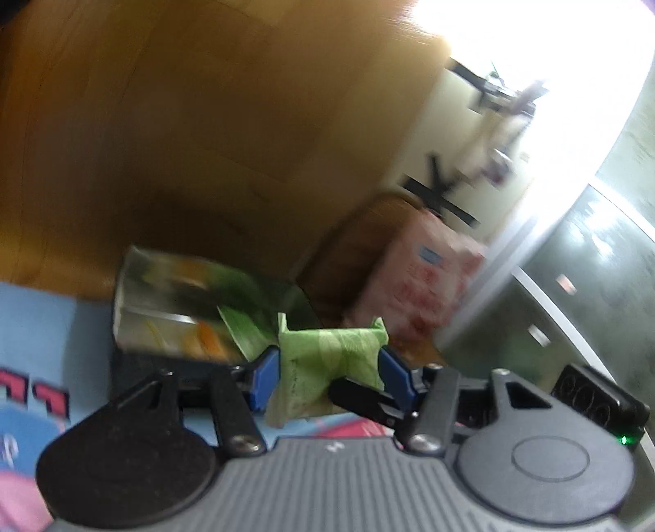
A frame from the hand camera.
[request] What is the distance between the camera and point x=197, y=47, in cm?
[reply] Looks like 16.2 cm.
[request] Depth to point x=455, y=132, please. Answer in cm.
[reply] Around 36.1 cm.
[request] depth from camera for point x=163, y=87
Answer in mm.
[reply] That's 174 mm.
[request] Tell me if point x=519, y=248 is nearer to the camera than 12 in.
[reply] no
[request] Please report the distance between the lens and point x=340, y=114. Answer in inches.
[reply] 9.6 in, roughly.
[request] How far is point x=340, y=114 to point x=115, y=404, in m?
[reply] Approximately 0.267 m.
